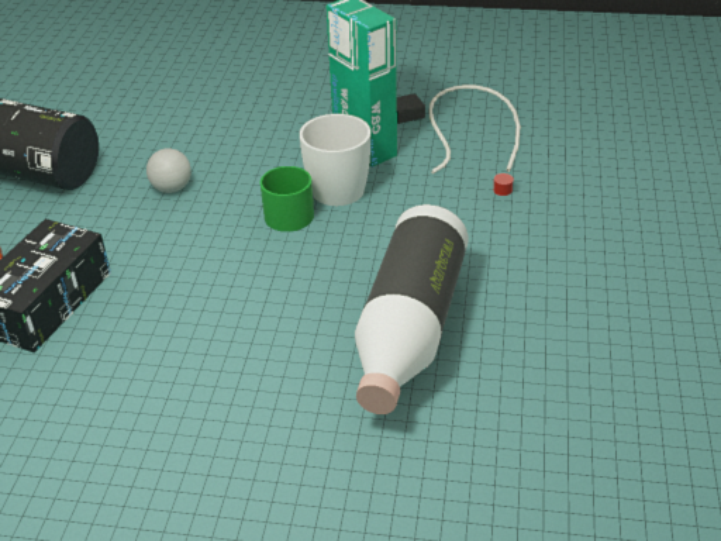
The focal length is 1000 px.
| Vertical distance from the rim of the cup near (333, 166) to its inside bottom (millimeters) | 62 mm |
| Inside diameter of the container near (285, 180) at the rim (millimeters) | 44 mm |
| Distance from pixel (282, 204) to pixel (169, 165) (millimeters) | 126 mm |
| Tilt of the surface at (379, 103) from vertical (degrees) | 0 degrees |
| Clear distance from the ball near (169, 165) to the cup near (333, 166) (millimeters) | 112 mm |
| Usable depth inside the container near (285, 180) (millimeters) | 34 mm |
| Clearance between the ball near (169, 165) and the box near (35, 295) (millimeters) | 111 mm |
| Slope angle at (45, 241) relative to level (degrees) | 0 degrees |
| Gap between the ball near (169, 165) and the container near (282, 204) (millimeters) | 84 mm |
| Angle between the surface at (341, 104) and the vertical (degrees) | 0 degrees |
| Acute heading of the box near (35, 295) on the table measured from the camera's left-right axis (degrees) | 66 degrees |
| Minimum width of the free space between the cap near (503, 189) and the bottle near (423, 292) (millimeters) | 116 mm |
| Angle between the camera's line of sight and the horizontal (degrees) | 40 degrees |
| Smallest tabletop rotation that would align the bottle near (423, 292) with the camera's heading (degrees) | 16 degrees |
